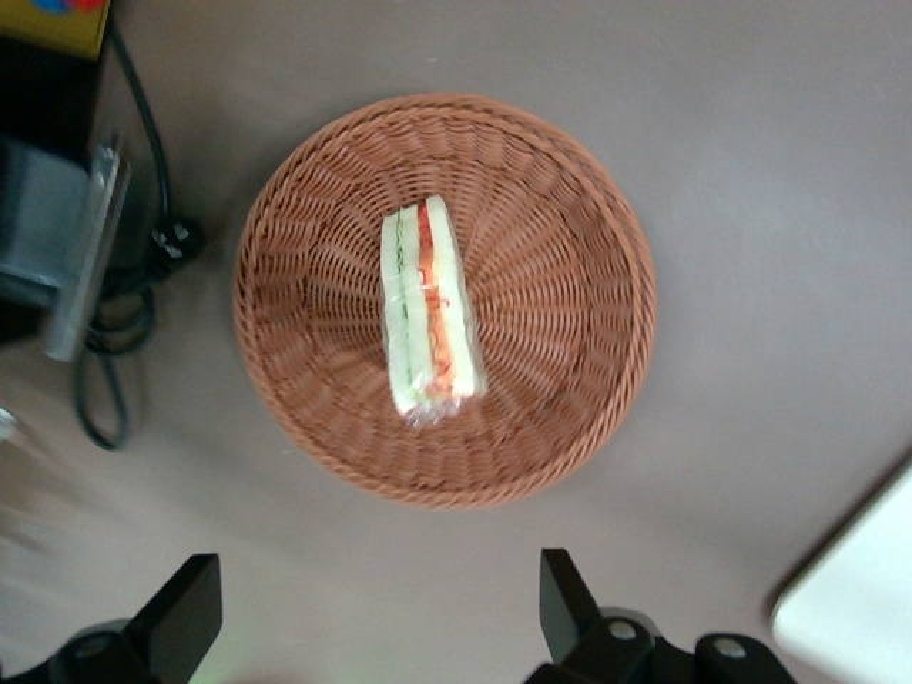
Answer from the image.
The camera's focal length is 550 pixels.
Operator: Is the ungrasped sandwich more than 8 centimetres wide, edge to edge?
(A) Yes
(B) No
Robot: (B) No
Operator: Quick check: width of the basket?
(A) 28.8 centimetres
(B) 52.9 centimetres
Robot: (A) 28.8 centimetres
